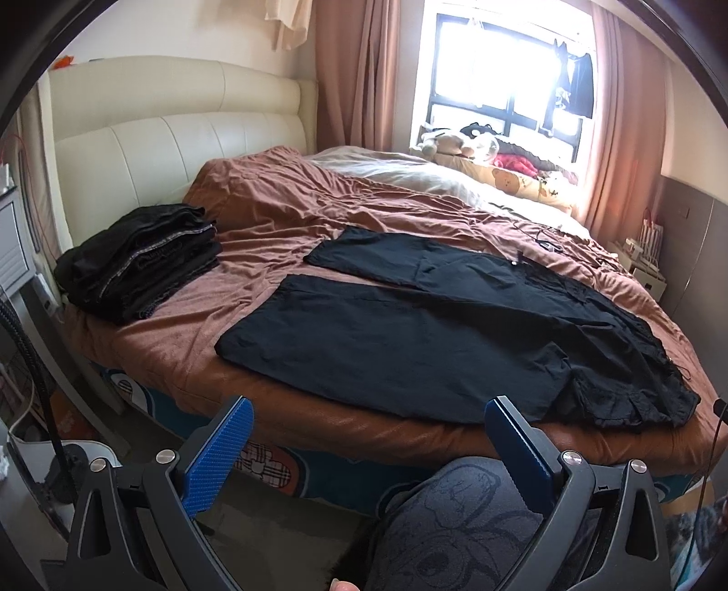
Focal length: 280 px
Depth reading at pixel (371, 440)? That's 25.6 cm.
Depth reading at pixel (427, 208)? That's 88.3 cm.
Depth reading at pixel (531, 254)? That's 67.5 cm.
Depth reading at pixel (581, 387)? That's 28.5 cm.
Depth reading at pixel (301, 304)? That's 42.2 cm.
